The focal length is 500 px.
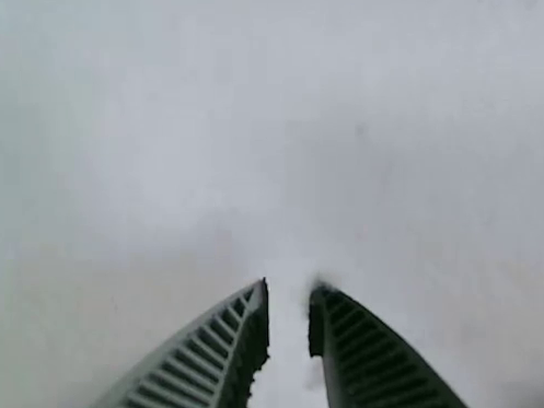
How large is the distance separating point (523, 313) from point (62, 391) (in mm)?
151

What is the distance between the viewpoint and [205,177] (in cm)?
17.7

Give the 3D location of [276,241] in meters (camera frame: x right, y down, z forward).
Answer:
(0.002, 0.013, 0.171)

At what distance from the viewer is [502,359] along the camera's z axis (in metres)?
0.161

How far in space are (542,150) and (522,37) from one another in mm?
49

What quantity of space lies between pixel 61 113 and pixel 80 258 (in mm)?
55

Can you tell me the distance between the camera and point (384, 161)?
0.180 metres

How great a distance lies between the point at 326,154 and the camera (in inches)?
7.11

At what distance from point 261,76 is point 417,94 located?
6.0 cm

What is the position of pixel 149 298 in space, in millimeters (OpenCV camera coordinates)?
(-40, 31, 165)

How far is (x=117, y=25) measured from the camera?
0.195m

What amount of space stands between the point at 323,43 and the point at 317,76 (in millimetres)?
15

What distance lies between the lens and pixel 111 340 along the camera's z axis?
0.161 meters

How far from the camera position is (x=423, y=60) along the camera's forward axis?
0.192 metres

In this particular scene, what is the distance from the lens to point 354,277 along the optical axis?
0.168 meters

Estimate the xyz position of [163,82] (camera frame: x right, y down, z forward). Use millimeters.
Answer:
(-41, -46, 188)

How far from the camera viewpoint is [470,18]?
19.8 cm

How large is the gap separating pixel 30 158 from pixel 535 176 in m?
0.181
